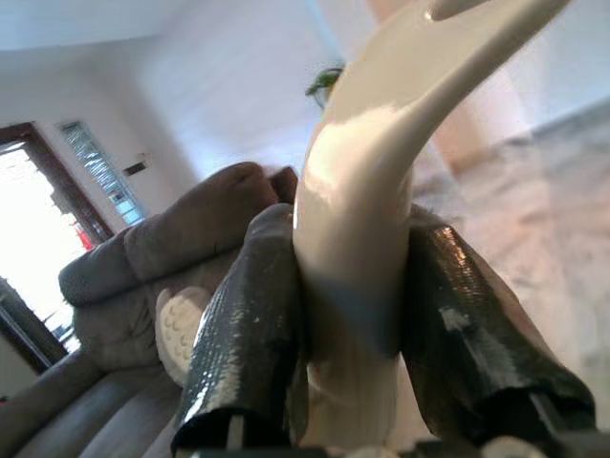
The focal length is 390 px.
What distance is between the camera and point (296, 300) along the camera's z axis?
65 millimetres

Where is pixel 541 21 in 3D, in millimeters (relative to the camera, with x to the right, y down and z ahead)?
(36, -32, 58)

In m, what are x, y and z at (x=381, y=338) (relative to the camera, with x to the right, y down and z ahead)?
(0.014, 0.021, 0.072)

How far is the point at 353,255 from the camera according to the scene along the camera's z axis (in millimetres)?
62

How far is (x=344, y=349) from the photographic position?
73 mm

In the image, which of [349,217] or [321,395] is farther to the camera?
[321,395]

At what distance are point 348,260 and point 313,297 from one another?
0.034ft

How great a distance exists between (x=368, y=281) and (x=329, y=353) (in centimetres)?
1.9

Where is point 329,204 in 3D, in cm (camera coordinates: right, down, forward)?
(0.4, -0.4, 6.1)

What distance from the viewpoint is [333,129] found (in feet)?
0.21

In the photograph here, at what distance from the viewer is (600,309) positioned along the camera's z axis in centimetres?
109.2

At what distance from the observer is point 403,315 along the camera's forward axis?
7.0cm

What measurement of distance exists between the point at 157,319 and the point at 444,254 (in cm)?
116.2

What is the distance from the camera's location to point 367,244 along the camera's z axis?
6.1cm

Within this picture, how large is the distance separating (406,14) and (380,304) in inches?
1.99

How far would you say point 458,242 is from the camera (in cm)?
6.9

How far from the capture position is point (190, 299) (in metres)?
1.07

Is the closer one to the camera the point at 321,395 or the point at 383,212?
the point at 383,212
